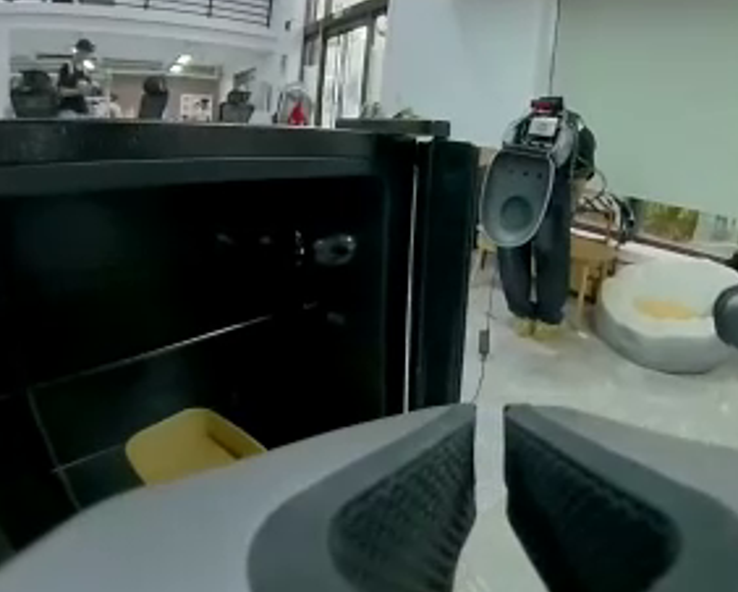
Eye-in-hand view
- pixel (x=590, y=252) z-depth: 7.5ft
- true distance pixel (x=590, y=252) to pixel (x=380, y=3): 15.0ft
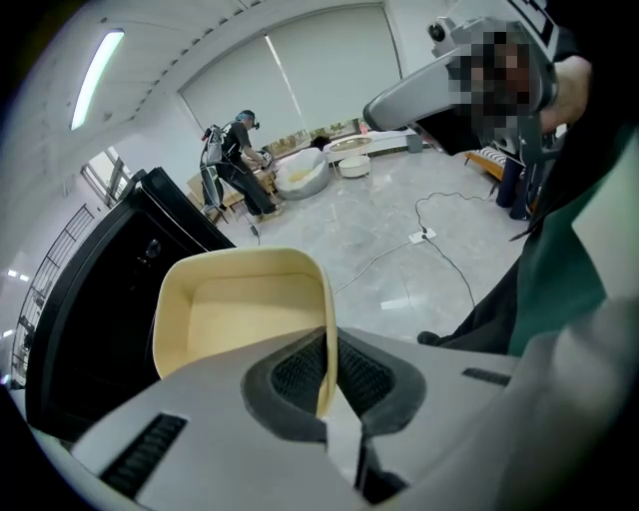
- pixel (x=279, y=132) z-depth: 7.0ft
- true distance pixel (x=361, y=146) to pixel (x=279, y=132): 4.9ft
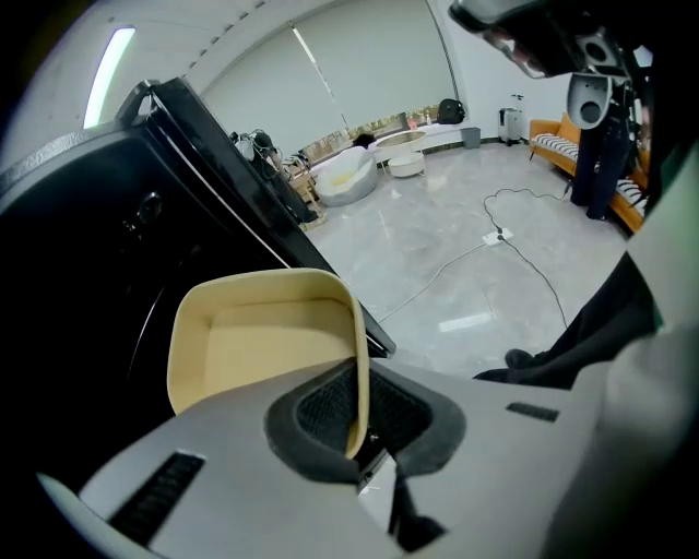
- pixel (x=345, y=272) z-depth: 4.3ft
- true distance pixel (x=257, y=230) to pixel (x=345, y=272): 3.7ft
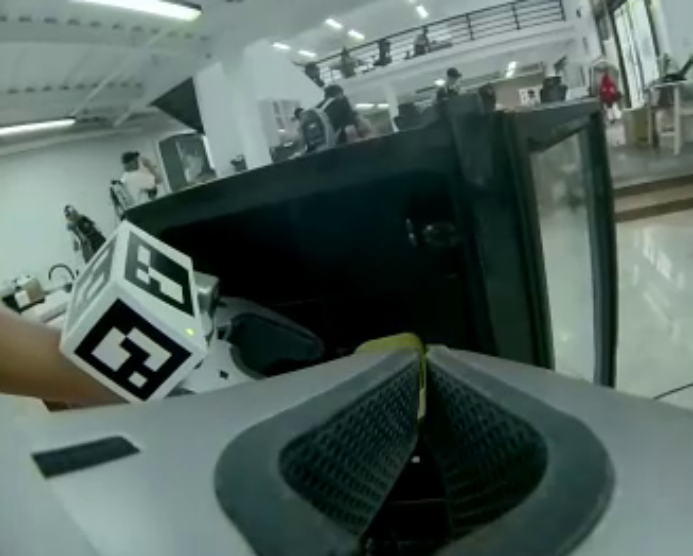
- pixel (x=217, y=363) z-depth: 0.8ft
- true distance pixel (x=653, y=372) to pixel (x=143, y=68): 18.3ft
